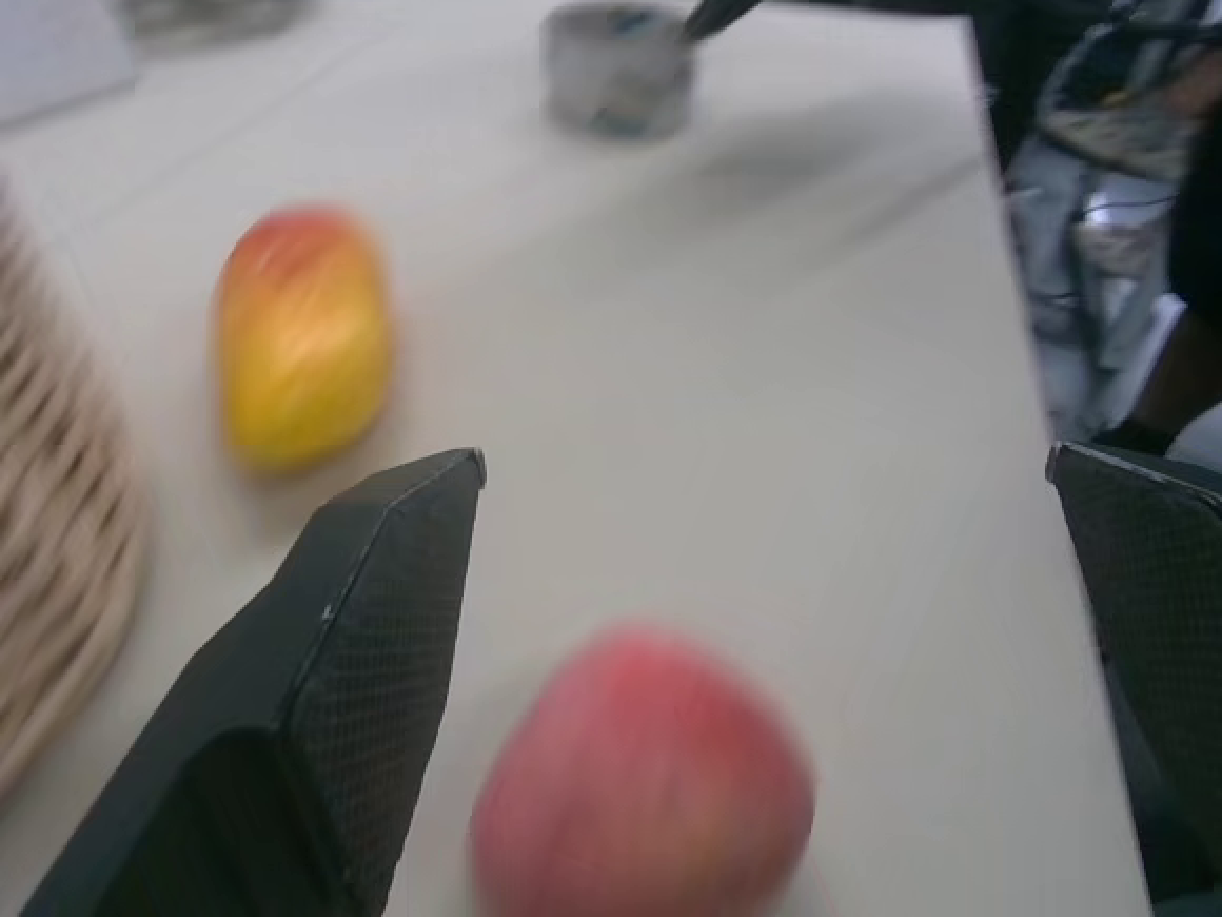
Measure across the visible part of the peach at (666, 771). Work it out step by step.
True span ≈ 5.6 cm
Edges: (494, 771), (810, 771)
Span in pixels = 810 - 494 = 316 px
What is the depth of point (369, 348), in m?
0.233
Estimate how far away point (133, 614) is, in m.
0.194
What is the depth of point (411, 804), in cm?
7.7
